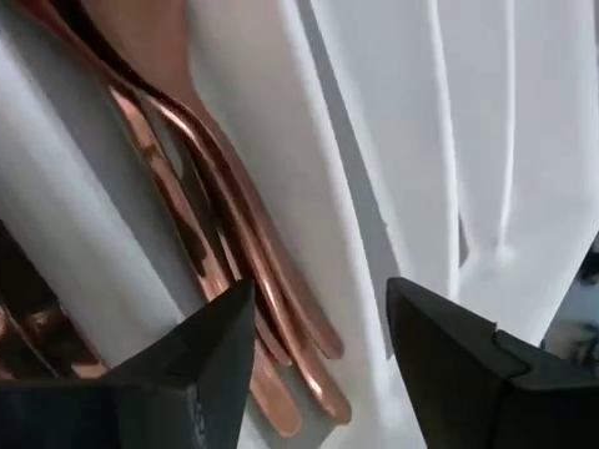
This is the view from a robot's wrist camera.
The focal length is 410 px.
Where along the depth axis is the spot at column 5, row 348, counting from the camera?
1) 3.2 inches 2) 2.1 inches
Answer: 1
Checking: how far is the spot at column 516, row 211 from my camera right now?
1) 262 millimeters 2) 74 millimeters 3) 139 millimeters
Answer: 1
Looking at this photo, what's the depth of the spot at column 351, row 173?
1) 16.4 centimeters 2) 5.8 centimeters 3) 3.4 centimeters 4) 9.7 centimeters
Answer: 1
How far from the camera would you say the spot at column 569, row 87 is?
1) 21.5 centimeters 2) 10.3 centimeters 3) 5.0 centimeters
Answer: 1
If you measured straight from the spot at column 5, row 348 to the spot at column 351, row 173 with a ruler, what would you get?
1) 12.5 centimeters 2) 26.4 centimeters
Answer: 1
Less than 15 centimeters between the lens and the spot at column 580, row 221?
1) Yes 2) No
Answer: 2
